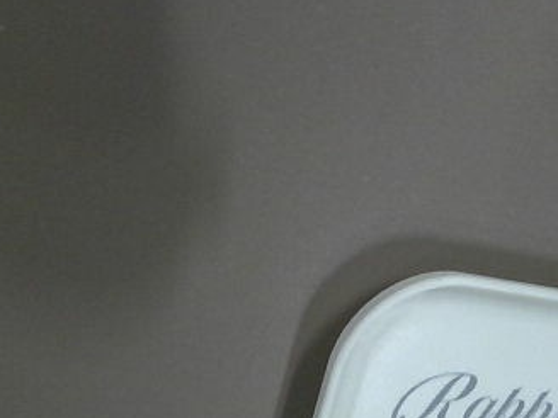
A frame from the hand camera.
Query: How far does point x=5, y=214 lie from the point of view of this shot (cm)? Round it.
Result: 21 centimetres
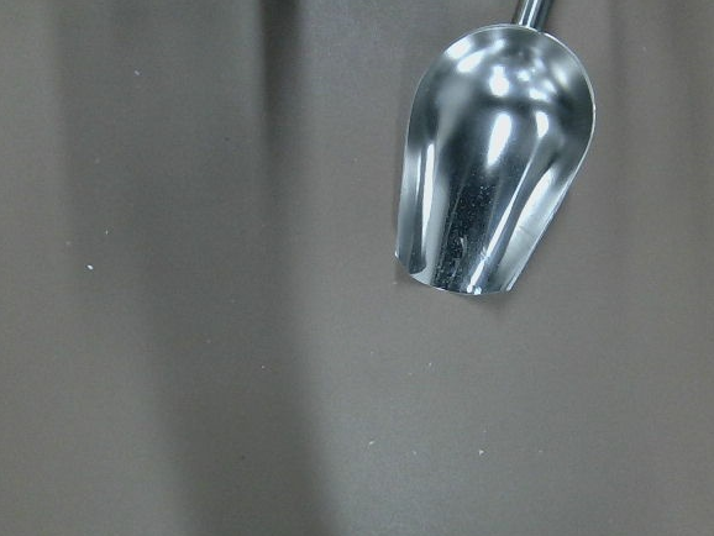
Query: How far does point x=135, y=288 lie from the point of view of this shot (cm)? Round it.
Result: 35 centimetres
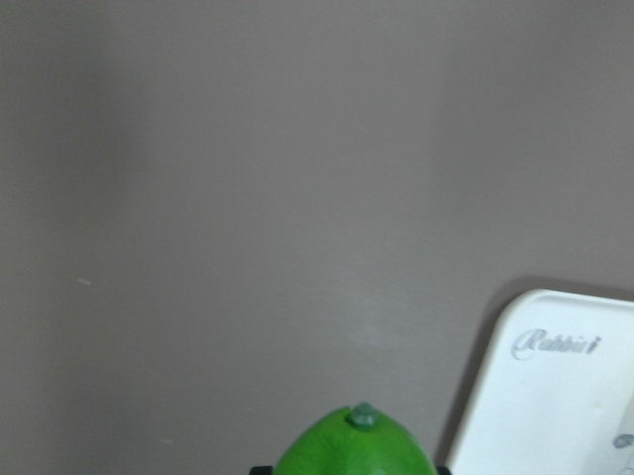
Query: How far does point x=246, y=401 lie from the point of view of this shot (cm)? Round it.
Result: 31 centimetres
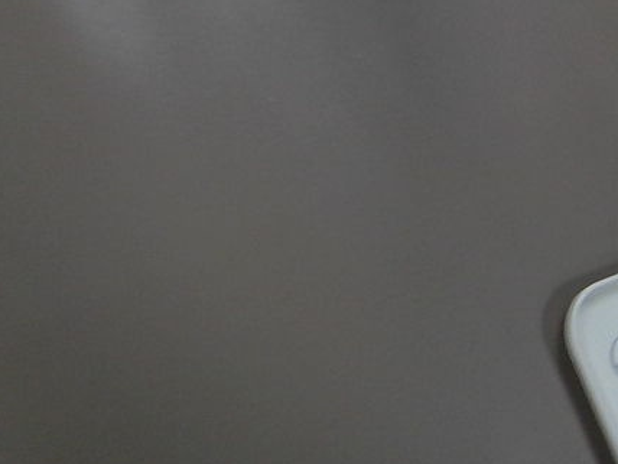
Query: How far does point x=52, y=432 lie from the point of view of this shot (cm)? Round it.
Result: 33 centimetres
